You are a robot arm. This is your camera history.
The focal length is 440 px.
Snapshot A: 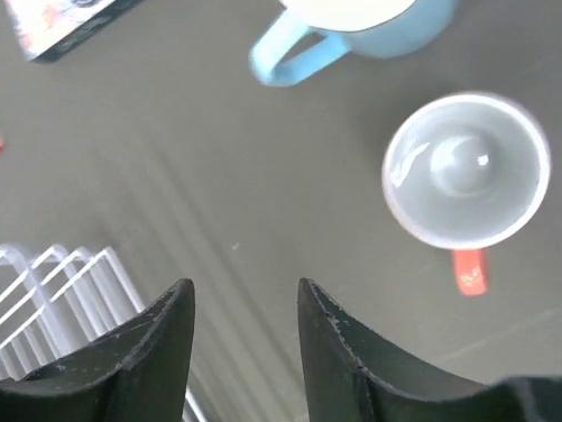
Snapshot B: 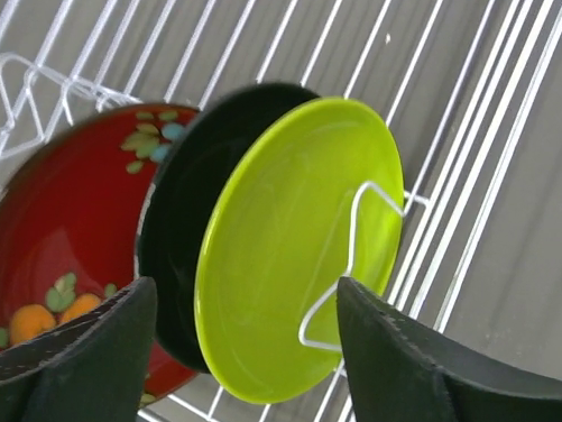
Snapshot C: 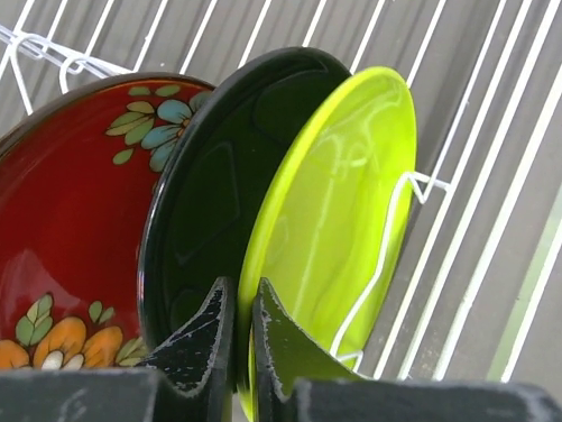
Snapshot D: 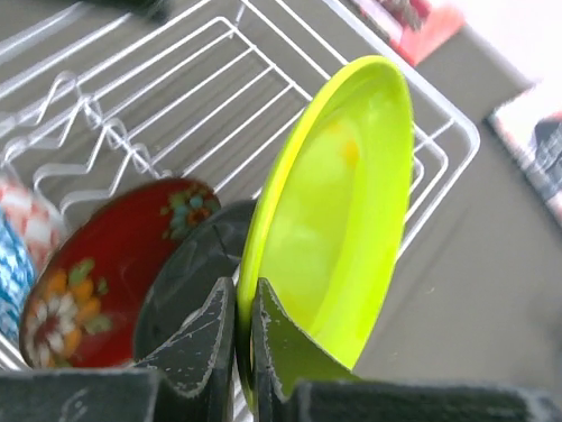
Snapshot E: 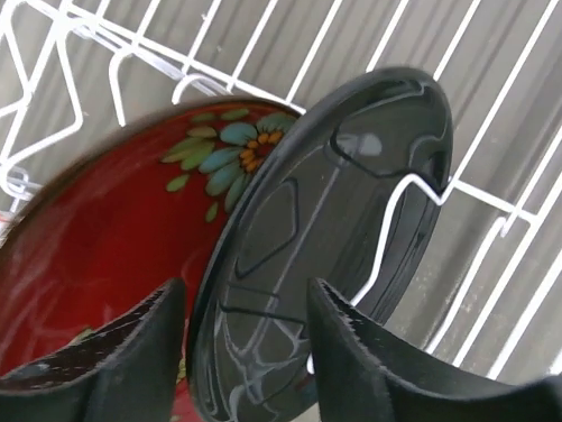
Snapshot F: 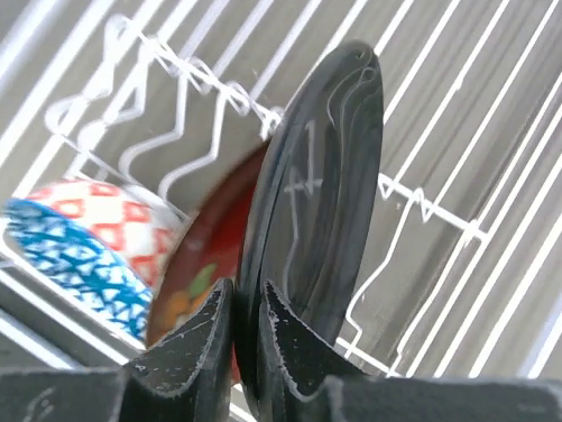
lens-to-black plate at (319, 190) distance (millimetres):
191
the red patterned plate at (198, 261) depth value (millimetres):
192
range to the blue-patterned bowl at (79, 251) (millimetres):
206
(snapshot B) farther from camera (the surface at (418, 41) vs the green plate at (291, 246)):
surface at (418, 41)
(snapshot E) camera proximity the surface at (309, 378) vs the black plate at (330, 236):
black plate at (330, 236)
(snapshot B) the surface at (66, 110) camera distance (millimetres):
342
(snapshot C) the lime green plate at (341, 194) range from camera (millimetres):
202
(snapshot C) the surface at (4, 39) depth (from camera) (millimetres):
286
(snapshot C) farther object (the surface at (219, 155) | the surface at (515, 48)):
surface at (515, 48)
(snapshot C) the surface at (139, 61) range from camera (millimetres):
277
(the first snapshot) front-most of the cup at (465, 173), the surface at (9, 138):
cup at (465, 173)
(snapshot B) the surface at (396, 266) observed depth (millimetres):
279
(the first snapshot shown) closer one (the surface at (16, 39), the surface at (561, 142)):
surface at (561, 142)
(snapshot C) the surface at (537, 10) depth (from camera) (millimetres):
264
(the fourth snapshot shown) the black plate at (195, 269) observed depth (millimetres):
281
